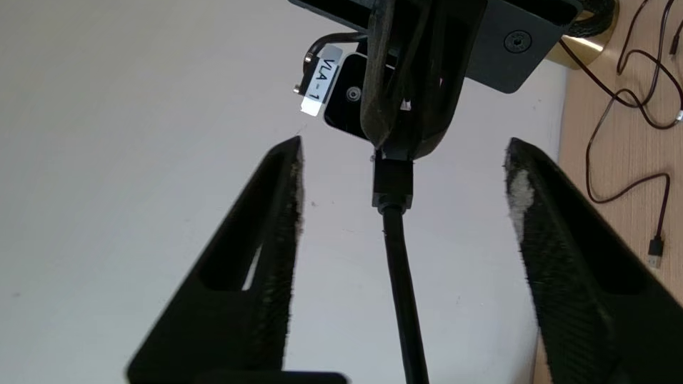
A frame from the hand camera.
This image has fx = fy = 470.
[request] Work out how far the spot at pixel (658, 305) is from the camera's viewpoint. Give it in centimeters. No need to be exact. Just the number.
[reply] 8
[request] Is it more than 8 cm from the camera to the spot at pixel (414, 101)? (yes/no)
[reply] Yes
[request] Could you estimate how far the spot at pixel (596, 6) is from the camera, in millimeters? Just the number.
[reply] 631
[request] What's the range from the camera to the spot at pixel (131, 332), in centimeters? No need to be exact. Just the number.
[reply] 50
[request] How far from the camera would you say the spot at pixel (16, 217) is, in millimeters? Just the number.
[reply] 521
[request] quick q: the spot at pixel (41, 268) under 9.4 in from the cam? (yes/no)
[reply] No
